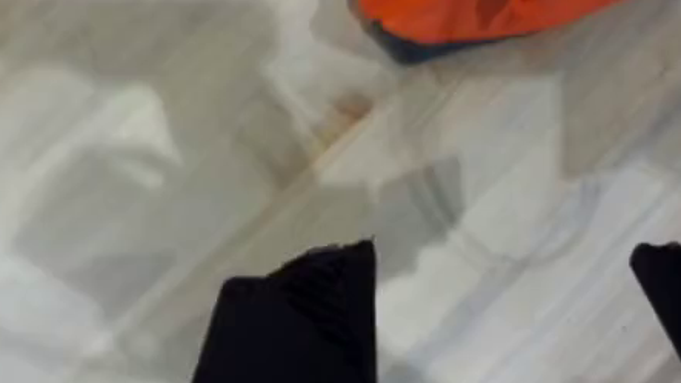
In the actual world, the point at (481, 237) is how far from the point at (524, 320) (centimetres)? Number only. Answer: 7.5
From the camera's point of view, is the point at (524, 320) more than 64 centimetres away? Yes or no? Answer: No.
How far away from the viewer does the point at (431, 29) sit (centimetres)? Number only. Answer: 29.1
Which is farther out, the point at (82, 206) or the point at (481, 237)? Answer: point at (481, 237)
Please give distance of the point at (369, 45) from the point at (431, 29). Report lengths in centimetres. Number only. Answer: 4.7
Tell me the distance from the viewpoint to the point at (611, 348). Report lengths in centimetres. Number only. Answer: 42.3
